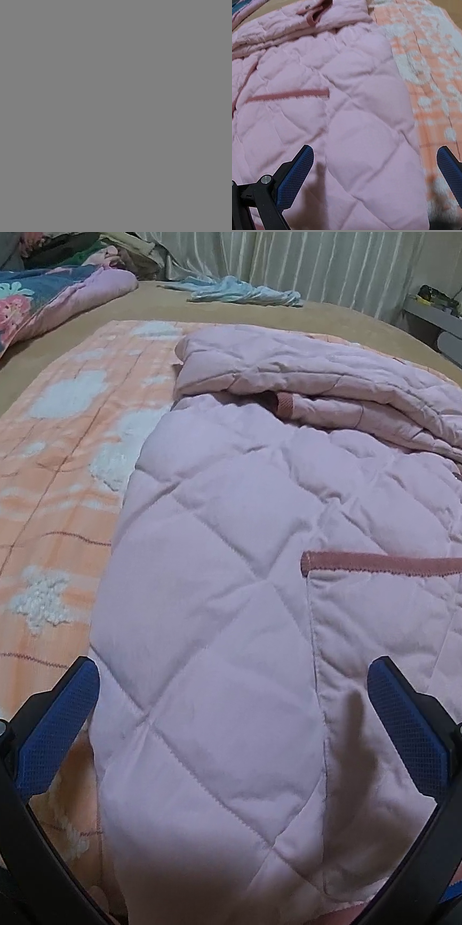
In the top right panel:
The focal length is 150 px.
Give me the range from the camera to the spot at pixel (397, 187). 0.10 m.
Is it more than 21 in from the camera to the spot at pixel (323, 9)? Nope.
